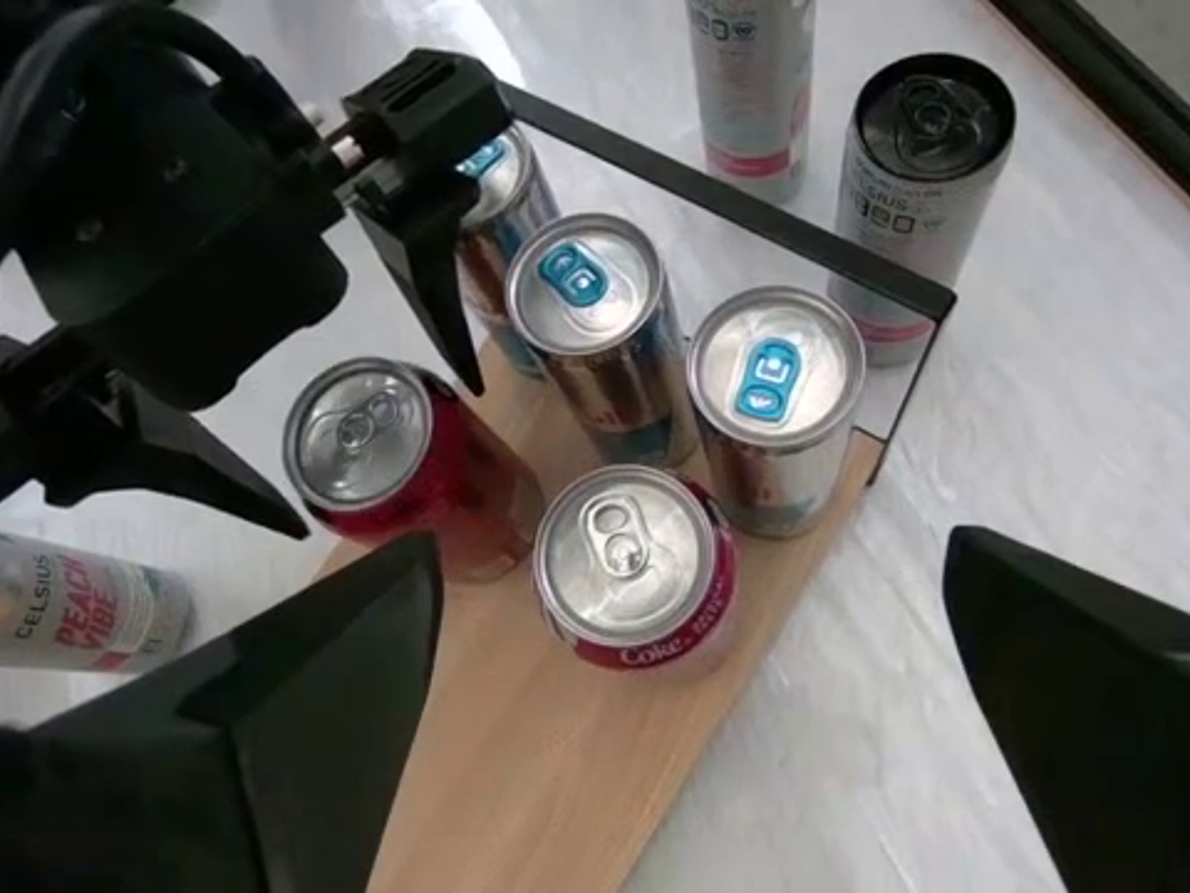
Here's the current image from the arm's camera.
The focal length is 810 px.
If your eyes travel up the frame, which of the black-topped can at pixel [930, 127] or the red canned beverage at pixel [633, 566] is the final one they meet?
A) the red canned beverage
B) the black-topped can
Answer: B
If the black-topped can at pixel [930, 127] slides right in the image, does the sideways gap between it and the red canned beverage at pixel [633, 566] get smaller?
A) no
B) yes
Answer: A
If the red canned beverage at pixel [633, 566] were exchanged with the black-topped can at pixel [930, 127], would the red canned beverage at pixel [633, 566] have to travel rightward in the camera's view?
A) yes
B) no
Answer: A
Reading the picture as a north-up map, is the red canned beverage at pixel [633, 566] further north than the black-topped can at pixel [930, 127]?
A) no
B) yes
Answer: A
